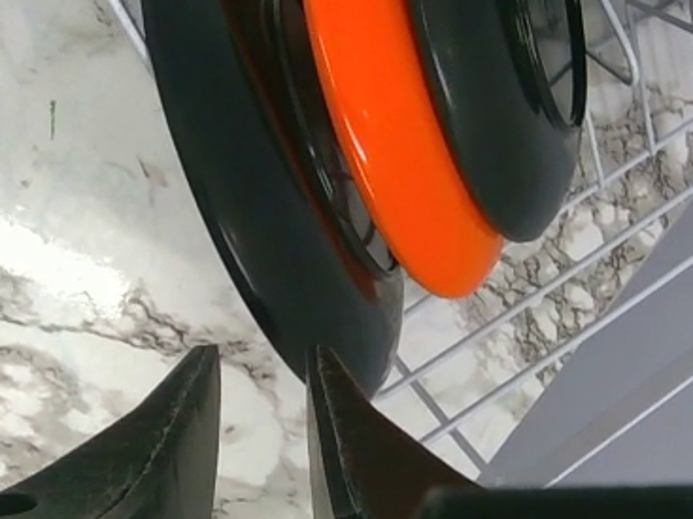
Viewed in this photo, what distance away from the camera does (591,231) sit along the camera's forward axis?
0.381 metres

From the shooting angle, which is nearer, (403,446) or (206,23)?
(403,446)

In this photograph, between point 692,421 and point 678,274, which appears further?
point 678,274

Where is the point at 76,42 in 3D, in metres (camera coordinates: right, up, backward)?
(-0.092, 0.074, -0.246)

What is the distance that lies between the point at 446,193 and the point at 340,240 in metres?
0.032

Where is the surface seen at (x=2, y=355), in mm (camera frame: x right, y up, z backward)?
(-132, -37, -276)

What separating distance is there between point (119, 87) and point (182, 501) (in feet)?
0.631

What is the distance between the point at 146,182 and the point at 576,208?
0.690 ft

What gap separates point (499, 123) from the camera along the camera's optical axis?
193 millimetres

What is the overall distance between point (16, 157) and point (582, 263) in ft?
0.900

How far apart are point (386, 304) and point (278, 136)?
6.1 centimetres

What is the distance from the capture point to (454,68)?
0.178m

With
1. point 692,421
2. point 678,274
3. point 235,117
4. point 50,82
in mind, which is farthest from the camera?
point 678,274

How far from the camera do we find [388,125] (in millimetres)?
175

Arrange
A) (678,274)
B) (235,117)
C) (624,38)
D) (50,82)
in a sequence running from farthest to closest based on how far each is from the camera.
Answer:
(678,274) > (624,38) > (50,82) > (235,117)

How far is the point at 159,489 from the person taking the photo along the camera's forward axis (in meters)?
0.085

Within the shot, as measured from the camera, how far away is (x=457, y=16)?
0.179m

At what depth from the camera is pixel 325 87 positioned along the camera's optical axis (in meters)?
0.168

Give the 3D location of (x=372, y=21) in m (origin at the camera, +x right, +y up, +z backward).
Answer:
(0.006, 0.054, -0.169)

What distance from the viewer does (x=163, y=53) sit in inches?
5.84

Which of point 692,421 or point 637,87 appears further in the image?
point 692,421

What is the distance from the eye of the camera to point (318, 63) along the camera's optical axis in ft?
0.548

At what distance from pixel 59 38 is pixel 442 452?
27.8 centimetres
